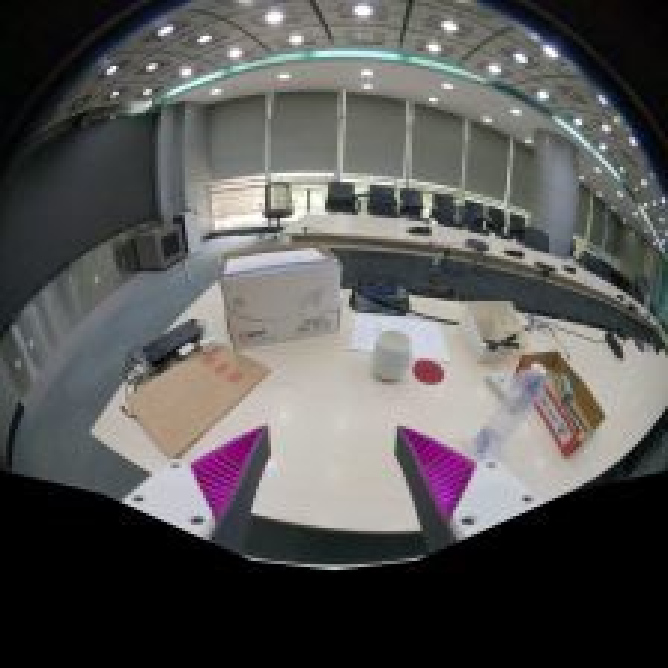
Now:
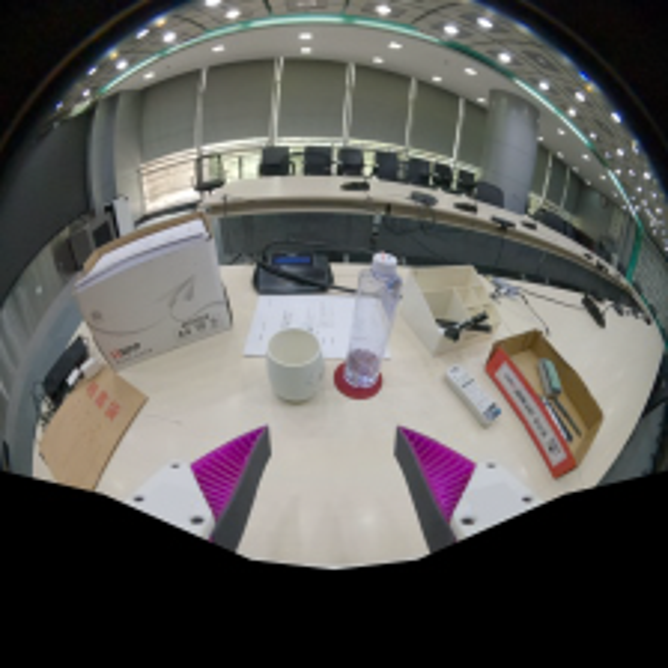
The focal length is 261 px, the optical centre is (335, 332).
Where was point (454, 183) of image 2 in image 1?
[506, 227]
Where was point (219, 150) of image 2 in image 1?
[287, 180]
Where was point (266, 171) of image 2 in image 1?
[333, 206]
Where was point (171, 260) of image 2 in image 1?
[310, 275]
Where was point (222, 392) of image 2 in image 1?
[334, 370]
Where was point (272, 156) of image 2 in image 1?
[338, 192]
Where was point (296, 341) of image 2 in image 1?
[393, 339]
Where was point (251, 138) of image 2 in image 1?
[318, 172]
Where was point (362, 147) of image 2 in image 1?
[422, 189]
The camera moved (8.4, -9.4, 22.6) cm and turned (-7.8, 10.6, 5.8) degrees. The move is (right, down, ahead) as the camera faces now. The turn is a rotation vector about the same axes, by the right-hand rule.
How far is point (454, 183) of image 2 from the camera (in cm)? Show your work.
Match in image 1: (506, 227)
Lens distortion: too large to triangulate
Depth ≈ 486.8 cm
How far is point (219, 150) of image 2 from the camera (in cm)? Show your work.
Match in image 1: (287, 180)
Lens distortion: too large to triangulate
Depth ≈ 344.1 cm
